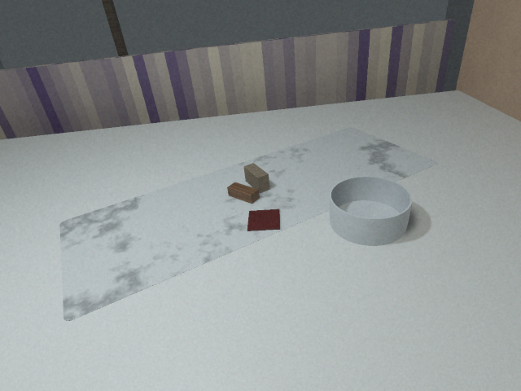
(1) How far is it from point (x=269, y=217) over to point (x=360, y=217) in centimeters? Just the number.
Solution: 14
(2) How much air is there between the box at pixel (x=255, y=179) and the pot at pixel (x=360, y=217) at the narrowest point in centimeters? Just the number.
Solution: 12
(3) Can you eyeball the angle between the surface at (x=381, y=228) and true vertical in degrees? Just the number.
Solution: 1
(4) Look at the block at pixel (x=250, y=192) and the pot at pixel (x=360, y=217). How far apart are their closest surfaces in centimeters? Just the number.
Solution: 12
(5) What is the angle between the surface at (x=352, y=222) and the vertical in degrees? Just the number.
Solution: 1
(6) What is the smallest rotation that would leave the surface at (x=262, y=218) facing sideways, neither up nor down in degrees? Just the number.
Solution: 90
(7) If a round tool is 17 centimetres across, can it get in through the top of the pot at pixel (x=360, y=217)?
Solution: No
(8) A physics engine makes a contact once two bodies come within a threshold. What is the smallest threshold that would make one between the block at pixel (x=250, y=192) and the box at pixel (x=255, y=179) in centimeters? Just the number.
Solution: 1
